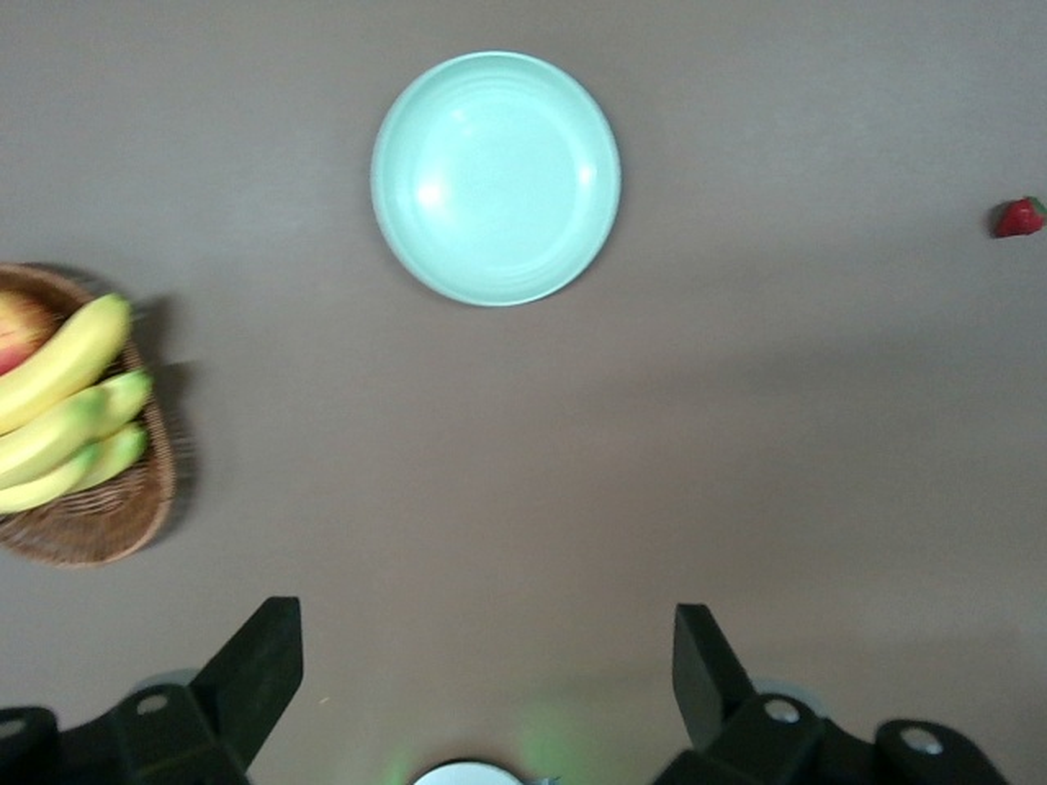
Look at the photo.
The plate at pixel [496, 172] is roughly 20cm across.
Measured from the camera, the brown wicker basket is 60cm away.
